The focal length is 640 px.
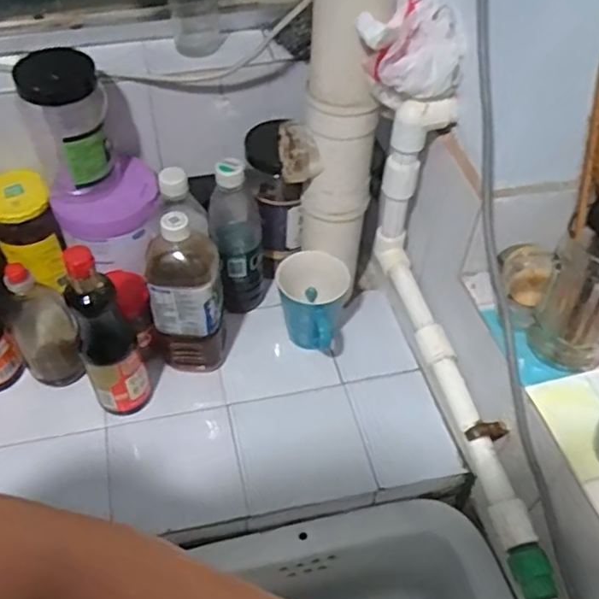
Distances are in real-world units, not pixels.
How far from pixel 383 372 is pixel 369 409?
0.057 metres

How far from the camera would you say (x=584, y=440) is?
558 mm

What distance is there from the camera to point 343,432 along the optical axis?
76.9cm

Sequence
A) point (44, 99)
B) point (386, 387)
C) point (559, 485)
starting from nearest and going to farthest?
1. point (559, 485)
2. point (44, 99)
3. point (386, 387)

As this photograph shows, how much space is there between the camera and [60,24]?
0.766 meters

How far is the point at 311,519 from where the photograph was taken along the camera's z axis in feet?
2.342

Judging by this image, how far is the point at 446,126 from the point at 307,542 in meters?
0.470

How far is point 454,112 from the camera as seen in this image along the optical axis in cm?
65.7

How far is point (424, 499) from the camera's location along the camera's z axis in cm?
73.6

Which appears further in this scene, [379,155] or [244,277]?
[244,277]

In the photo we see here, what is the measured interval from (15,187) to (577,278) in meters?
0.623

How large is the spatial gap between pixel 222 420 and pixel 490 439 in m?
0.323

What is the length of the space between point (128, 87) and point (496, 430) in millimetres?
544

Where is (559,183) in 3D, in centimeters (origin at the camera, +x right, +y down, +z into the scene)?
(24.0, -10.6, 61.8)

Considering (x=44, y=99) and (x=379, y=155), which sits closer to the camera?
(x=44, y=99)

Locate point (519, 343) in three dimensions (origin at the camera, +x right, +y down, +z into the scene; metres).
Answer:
(0.208, 0.043, 0.617)

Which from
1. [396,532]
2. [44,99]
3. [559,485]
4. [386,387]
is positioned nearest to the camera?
[559,485]

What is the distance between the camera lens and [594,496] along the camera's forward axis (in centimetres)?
51.7

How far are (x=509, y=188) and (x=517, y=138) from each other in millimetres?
46

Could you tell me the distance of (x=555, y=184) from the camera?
0.618 metres

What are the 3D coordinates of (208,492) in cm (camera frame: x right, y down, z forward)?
(-10.9, 23.1, 73.8)

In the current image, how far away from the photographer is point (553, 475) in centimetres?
56.6
